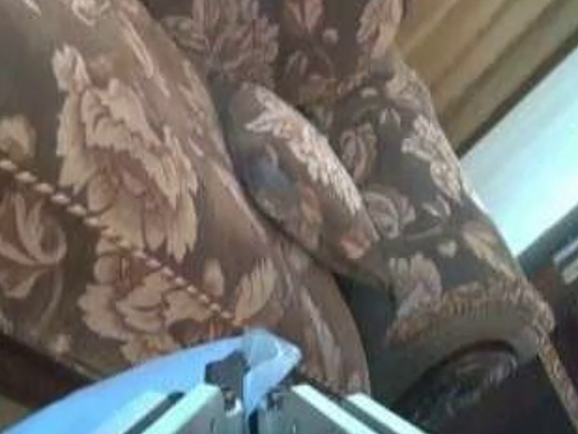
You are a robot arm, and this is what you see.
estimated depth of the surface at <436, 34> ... 111.7 in.
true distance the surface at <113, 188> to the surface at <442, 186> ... 34.9 in.
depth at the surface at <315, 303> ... 43.7 in.
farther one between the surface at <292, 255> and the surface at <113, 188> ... The surface at <292, 255>.
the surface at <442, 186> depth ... 56.5 in.
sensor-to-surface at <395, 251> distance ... 51.6 in.
